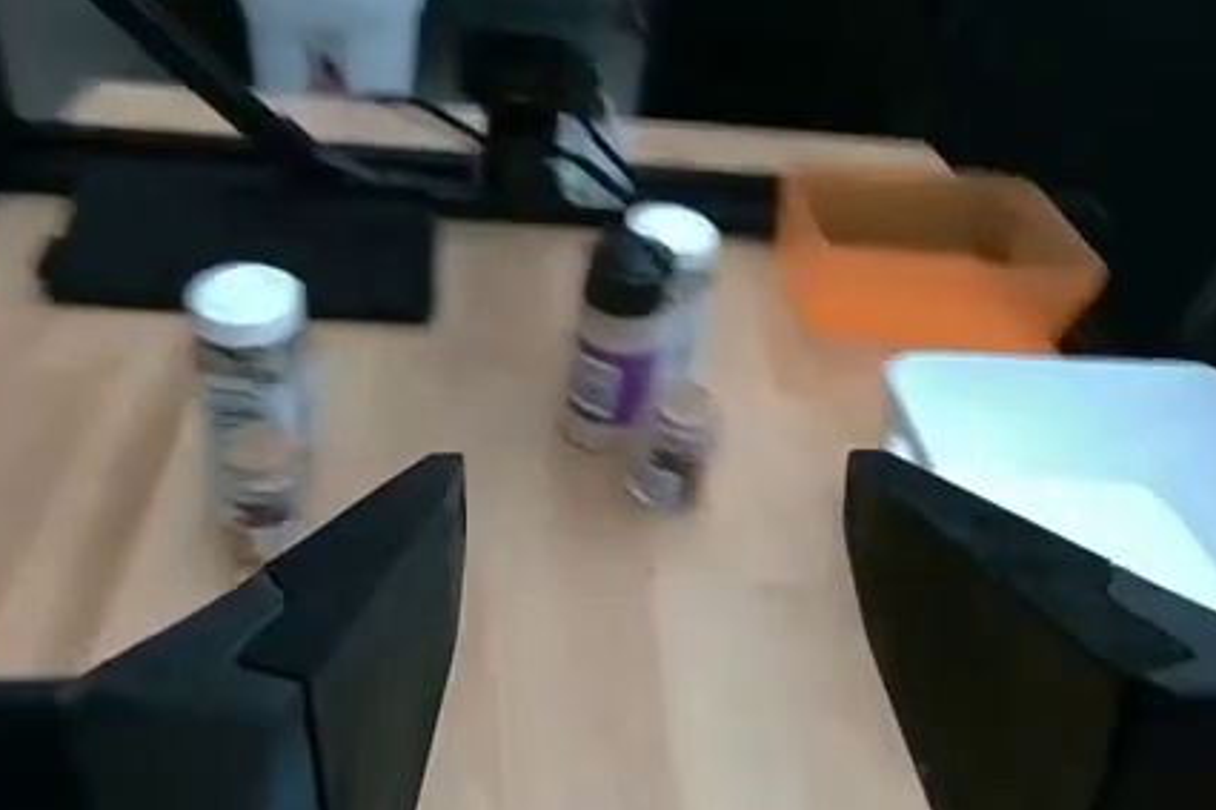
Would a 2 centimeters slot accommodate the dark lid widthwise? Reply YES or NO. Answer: NO.
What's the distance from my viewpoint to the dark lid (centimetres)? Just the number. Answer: 44.0
